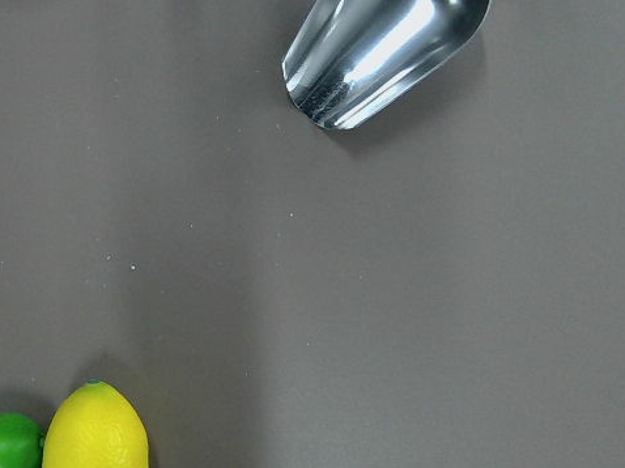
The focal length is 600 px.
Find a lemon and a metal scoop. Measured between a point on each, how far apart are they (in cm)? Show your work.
Lemon: at (97, 439), depth ≈ 36.8 cm
Metal scoop: at (404, 0), depth ≈ 40.3 cm
Offset across the image ≈ 34.1 cm
Depth offset = 40.3 - 36.8 = 3.5 cm
Straight-line distance = √(offset across the image² + depth offset²) = √(34.1² + 3.5²) = 34.3 cm
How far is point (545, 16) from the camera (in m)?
0.411
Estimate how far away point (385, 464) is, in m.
0.391
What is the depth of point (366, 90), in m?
0.404
